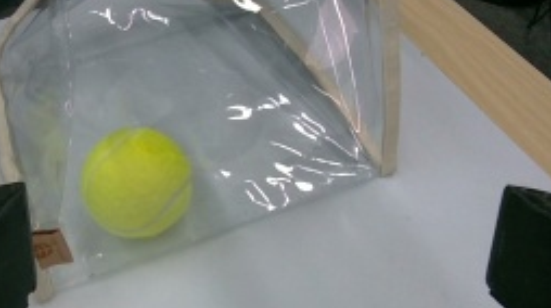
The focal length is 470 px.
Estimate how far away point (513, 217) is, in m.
0.09
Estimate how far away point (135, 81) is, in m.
0.38
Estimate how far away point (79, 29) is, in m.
0.41
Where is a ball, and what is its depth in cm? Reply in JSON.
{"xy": [135, 181], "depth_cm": 25.8}
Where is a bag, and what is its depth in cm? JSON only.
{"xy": [196, 74], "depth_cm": 38.7}
